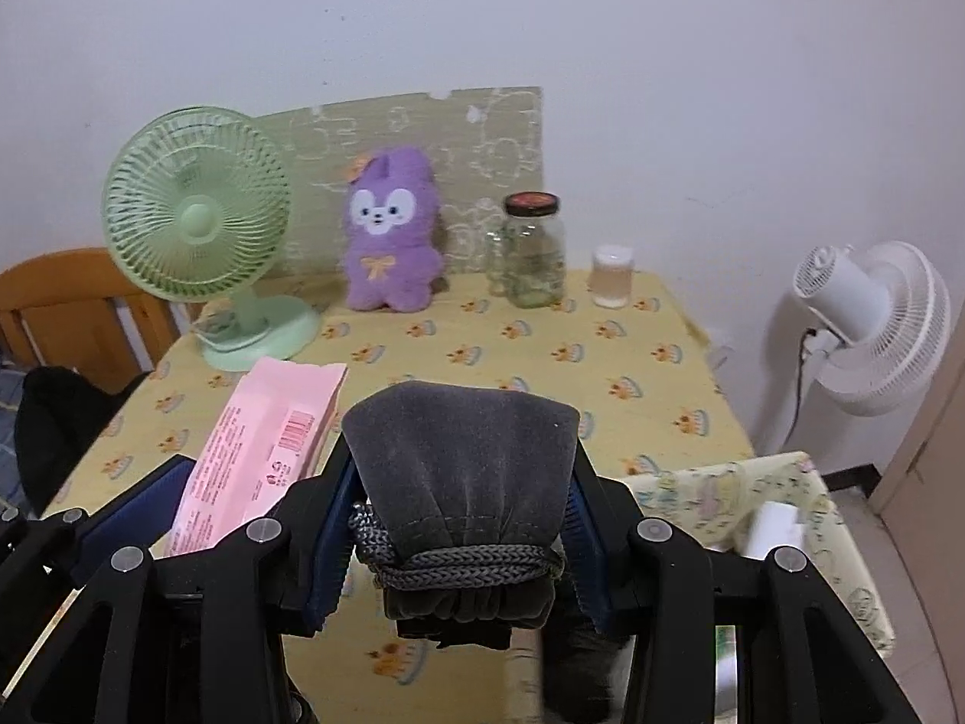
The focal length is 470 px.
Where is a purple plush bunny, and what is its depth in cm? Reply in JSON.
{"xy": [391, 264], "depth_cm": 61.1}
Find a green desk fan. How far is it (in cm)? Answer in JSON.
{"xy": [195, 191], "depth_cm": 40.4}
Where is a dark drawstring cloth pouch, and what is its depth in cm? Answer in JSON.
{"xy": [454, 464], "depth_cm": 9.3}
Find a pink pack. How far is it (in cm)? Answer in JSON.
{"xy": [263, 444], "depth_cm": 13.3}
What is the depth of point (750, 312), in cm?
72.7
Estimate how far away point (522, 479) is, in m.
0.092
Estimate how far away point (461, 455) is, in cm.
9.4
